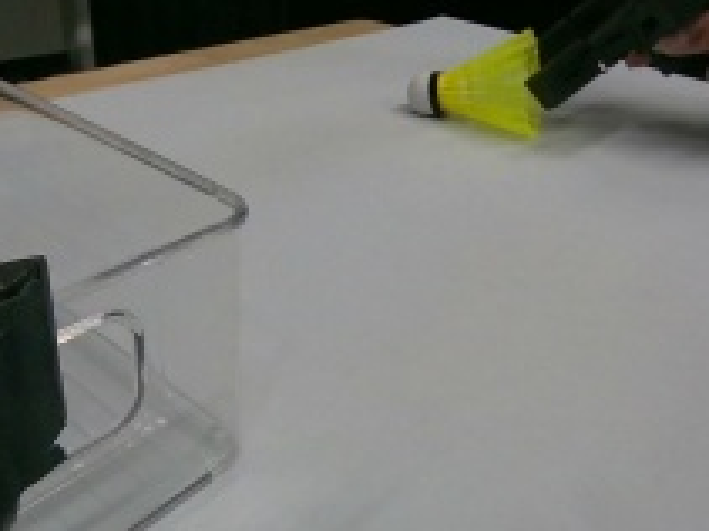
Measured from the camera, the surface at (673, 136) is 0.47m away.
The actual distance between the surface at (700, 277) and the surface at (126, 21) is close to 2.08m.
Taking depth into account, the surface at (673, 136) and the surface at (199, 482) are 0.40m apart.
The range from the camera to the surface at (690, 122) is 0.50m.
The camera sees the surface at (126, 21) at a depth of 2.10m.
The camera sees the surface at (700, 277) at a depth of 0.32m.
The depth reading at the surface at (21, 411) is 0.08m.
